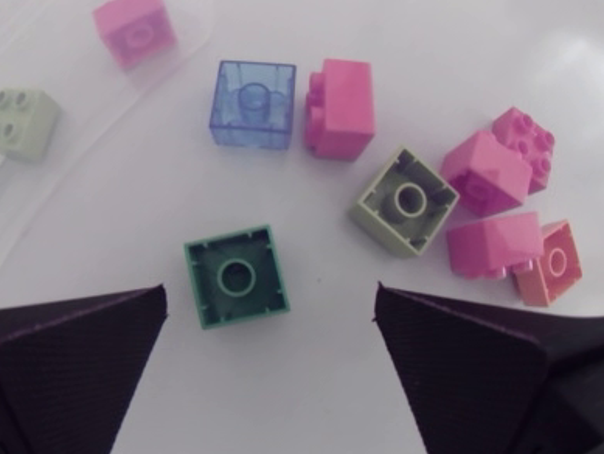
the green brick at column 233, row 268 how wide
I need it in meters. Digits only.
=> 0.031
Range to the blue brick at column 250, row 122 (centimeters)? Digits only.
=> 13.1
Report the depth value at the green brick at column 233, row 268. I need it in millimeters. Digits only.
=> 124
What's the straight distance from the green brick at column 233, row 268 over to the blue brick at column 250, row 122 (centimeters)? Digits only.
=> 5.5
